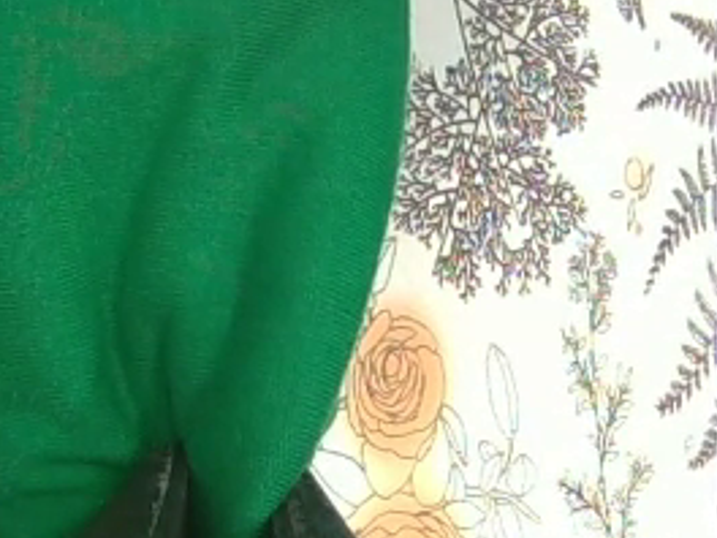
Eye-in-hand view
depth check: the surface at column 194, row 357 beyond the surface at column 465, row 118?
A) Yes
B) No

B

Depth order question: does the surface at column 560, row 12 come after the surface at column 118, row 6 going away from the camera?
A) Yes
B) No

A

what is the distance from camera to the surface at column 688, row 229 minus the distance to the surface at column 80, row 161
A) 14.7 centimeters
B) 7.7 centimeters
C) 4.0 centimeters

A

